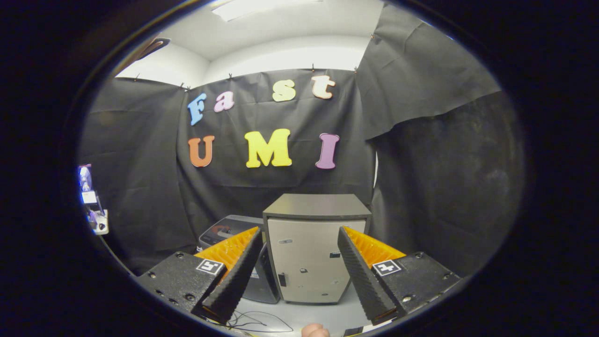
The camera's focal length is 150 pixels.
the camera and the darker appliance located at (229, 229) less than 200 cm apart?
yes
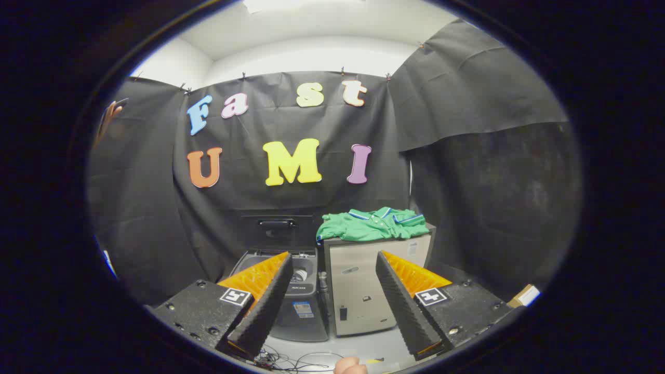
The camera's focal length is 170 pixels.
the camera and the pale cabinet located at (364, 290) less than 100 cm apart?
yes
